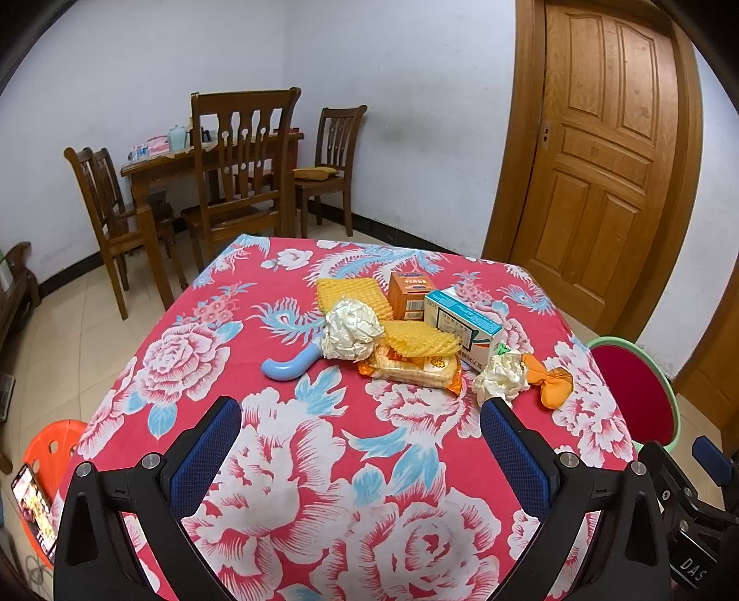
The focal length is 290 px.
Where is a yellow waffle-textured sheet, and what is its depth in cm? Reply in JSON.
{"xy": [411, 339], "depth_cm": 24.7}
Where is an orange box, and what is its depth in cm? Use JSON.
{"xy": [409, 289], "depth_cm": 30.5}
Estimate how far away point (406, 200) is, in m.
1.642
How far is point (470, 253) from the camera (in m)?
1.492
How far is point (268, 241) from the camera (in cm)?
49.1
